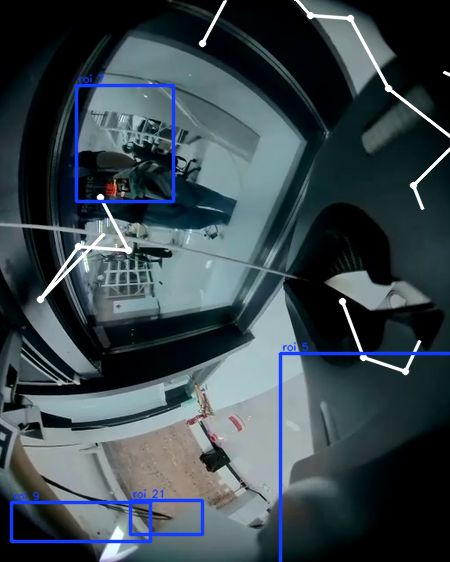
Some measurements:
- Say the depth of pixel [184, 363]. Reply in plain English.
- Somewhere near 19.0 inches.
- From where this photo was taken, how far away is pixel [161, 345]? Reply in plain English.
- The depth is 19.2 inches.
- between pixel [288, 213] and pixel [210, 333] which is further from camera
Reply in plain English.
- Pixel [210, 333] is the farther one.
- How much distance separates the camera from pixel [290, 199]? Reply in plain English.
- 20.1 inches, roughly.
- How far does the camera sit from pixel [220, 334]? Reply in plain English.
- The depth is 26.6 inches.
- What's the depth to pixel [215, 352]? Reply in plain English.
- Somewhere near 23.1 inches.
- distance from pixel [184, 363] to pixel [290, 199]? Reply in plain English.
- I'd say 33.0 inches.
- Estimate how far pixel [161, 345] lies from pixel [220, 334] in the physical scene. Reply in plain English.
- Looks like 12.0 inches.
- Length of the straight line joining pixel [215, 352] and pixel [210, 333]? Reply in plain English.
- Straight line: 3.9 inches.
